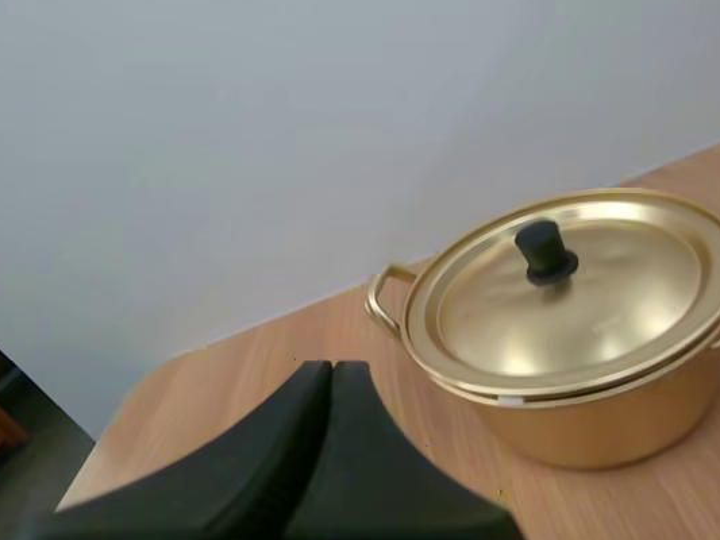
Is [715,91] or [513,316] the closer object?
[513,316]

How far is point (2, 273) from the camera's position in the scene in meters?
0.532

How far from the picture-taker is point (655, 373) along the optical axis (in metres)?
0.196

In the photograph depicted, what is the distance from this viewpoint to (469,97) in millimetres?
435

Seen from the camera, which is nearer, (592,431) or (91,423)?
(592,431)

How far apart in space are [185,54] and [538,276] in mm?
332

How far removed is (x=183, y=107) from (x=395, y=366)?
0.278 meters

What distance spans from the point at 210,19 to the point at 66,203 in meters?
0.218

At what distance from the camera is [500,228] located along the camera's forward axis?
13.12 inches

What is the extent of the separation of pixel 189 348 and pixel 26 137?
0.825 ft

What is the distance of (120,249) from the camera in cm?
51.5

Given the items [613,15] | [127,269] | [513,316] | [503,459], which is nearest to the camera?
[513,316]

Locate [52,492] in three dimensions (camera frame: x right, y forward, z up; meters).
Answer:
(-0.989, 1.766, -0.715)

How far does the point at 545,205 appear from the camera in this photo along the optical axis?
0.330m

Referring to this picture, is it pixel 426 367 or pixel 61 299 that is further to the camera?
pixel 61 299

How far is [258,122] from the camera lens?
450 mm

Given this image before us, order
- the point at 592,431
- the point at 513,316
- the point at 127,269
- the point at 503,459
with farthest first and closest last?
the point at 127,269, the point at 503,459, the point at 513,316, the point at 592,431

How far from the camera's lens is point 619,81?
1.389 ft

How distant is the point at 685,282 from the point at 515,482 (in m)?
0.128

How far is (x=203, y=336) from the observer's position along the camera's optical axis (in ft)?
1.855

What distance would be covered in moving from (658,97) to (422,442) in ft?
1.152

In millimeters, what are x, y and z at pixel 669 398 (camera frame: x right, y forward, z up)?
(132, 217, -55)

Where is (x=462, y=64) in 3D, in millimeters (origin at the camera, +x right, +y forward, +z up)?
(84, 422, 170)
